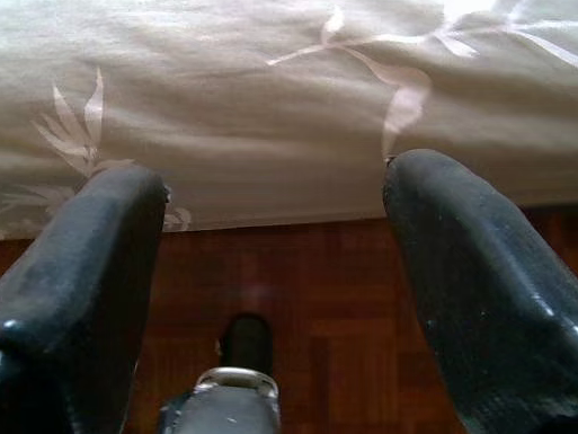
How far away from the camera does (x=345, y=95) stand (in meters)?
0.243

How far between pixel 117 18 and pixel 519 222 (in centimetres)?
23.5

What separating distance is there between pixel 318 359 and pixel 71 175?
0.491 m

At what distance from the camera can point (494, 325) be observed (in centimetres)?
6.3

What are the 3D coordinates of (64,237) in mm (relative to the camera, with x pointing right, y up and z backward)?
(-31, -3, -62)

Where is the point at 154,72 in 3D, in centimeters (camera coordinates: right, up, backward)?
(-7.2, 7.7, -24.1)

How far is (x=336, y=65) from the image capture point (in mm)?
237

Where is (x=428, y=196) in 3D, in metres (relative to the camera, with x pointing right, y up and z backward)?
(0.024, 0.003, -0.079)

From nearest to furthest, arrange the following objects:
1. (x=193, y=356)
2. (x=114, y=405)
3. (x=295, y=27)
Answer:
(x=114, y=405) → (x=295, y=27) → (x=193, y=356)

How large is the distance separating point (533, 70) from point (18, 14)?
0.888 feet

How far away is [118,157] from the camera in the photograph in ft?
0.889

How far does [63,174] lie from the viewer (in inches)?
11.17

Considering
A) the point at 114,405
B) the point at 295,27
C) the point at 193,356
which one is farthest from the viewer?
the point at 193,356

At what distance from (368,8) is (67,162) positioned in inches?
7.76

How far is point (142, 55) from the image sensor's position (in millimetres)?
238

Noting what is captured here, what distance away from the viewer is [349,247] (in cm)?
67.4

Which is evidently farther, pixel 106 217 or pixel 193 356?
pixel 193 356

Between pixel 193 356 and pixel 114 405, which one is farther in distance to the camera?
pixel 193 356

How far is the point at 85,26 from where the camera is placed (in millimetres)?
237

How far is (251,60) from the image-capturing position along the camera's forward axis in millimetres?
237

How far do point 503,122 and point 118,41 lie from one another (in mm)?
210

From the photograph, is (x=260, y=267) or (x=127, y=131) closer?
(x=127, y=131)

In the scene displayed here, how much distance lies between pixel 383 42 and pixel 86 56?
0.157 meters
